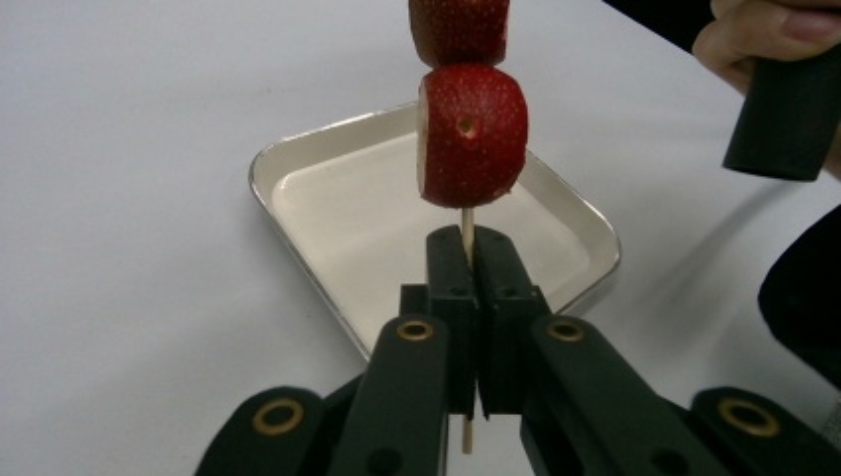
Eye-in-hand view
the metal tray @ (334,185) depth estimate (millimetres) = 230
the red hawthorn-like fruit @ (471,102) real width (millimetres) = 22
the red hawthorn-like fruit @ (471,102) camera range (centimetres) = 8.3
